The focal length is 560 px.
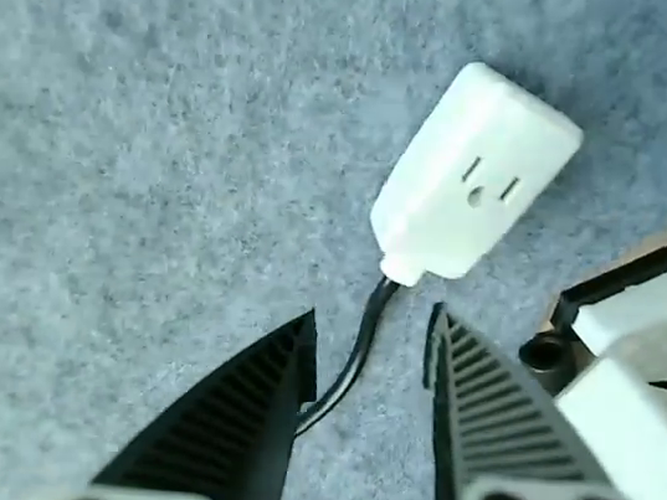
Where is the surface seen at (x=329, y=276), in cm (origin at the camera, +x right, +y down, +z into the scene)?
(-0.1, 0.8, 16.3)

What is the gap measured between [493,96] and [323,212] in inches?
2.11

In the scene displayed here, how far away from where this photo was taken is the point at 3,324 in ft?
0.51

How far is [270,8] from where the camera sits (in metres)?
0.12

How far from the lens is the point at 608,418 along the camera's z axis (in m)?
0.16

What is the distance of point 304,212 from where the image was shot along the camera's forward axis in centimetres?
15.0

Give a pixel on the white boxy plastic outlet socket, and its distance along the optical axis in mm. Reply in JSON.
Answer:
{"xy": [471, 179], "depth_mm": 130}

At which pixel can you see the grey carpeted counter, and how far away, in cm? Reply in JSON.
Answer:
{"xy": [137, 142], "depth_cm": 13.4}

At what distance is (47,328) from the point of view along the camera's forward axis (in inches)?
6.18

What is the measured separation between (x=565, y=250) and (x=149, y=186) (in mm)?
122

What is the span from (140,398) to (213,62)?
107mm

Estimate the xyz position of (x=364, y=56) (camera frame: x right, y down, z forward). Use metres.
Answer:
(0.007, -0.045, 0.131)

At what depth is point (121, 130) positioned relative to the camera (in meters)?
0.13

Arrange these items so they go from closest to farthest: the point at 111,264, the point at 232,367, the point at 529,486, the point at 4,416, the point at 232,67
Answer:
the point at 529,486 → the point at 232,367 → the point at 232,67 → the point at 111,264 → the point at 4,416

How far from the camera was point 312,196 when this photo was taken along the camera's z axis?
0.15 metres

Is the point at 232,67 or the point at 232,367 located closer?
the point at 232,367

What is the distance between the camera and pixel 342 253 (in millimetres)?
159

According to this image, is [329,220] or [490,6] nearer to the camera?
[490,6]

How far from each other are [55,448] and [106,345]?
0.153 ft
